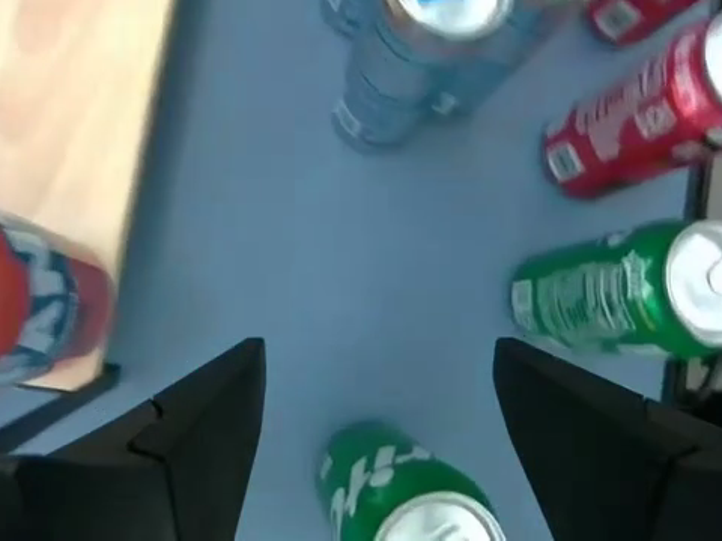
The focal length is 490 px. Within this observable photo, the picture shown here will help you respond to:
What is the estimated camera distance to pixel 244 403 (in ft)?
0.282

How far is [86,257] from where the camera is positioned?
0.213 m

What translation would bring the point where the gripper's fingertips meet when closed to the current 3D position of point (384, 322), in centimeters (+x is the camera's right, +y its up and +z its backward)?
(1.0, -1.2, -19.2)

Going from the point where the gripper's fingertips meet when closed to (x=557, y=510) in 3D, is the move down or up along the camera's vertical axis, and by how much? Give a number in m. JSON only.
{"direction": "down", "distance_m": 0.021}

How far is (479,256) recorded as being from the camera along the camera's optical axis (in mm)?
322

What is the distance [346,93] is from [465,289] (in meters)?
0.141

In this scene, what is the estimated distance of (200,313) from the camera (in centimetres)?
27.5

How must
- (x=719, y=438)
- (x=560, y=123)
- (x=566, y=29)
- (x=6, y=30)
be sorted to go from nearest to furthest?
(x=719, y=438) < (x=6, y=30) < (x=560, y=123) < (x=566, y=29)

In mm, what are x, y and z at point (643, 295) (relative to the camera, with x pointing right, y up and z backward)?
(122, -11, -216)

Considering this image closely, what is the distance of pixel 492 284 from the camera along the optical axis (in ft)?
1.058

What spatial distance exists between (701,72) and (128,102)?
0.884 feet

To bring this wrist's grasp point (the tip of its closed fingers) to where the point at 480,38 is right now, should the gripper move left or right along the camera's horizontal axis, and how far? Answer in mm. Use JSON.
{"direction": "right", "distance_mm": 42}

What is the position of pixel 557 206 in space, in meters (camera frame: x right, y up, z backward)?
(0.134, 0.044, -0.341)

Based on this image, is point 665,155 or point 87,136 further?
point 665,155

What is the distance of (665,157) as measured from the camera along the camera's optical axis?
26.2 cm

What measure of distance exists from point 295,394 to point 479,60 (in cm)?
20.9

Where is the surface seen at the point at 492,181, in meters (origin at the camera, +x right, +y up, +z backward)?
(0.087, 0.060, -0.331)

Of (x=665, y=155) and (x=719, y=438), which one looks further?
(x=665, y=155)

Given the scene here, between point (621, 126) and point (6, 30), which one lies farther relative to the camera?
point (621, 126)

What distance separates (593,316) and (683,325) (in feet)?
0.137

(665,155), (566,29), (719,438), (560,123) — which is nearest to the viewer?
(719,438)

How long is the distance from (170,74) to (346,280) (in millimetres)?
162

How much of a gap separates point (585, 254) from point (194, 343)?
215 millimetres

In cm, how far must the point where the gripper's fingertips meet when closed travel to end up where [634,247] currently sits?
16.9

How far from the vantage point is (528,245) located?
332mm

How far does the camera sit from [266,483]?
0.893ft

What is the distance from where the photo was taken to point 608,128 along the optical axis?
0.900 ft
